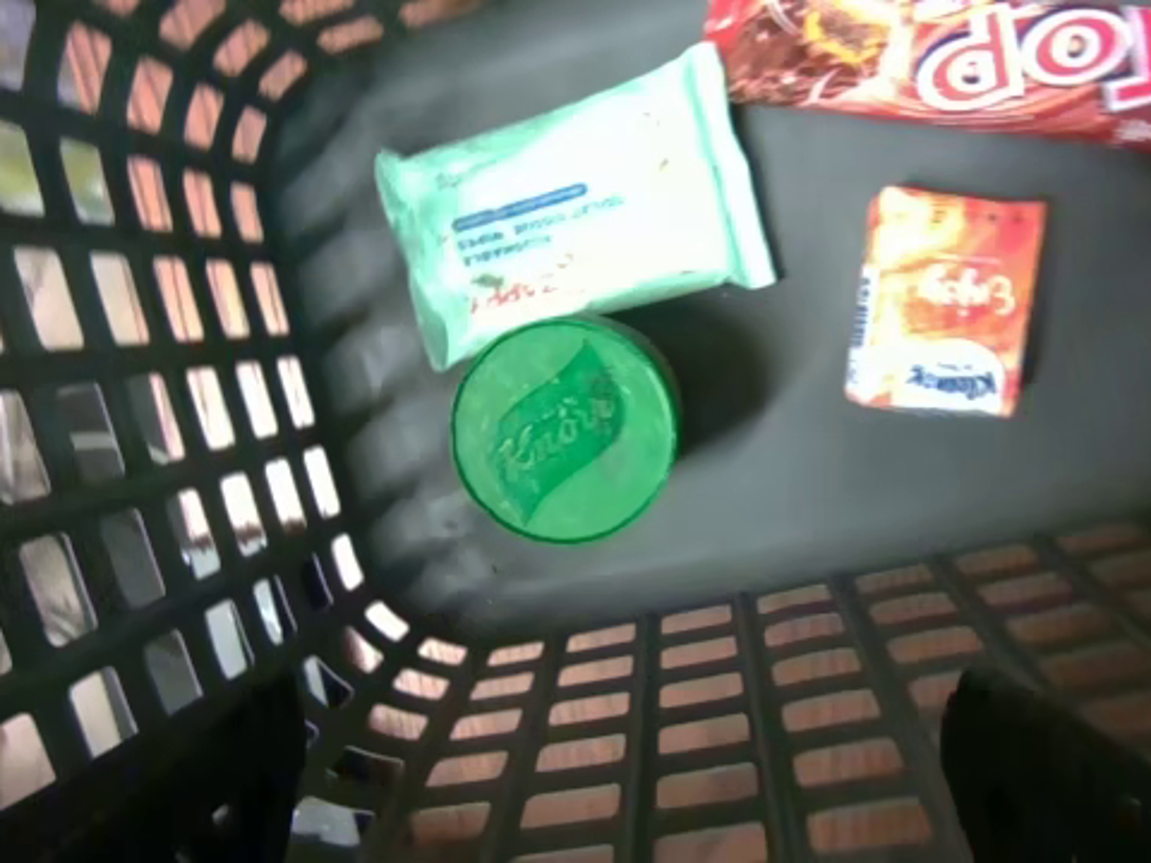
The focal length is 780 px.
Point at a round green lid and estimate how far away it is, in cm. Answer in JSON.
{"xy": [567, 394], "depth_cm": 22.3}
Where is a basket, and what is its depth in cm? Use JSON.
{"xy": [123, 507], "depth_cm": 20.7}
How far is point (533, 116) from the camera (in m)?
0.29
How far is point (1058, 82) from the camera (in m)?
0.27
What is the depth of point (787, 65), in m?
0.27
